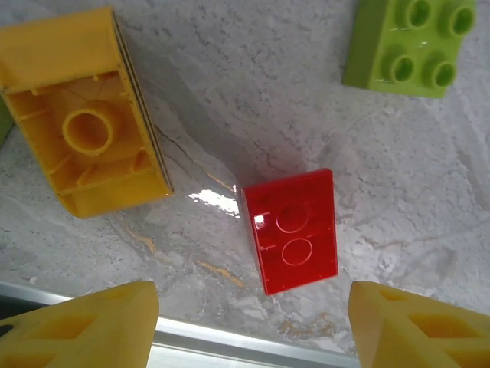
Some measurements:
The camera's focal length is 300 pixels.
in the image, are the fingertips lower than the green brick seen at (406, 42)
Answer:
Yes.
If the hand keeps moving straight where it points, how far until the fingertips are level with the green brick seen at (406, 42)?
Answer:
About 0.039 m.
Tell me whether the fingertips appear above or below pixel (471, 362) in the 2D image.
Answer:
Above.
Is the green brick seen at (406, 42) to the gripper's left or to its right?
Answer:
Right.
